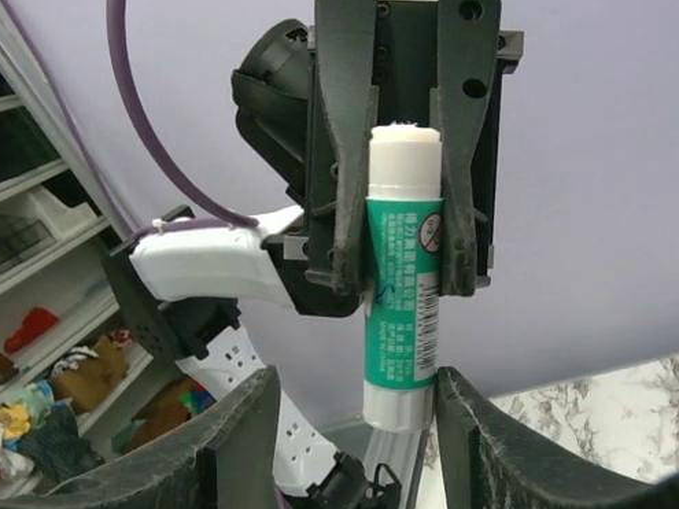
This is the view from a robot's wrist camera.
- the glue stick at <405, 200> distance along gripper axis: 15 millimetres.
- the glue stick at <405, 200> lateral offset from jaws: 12 millimetres right.
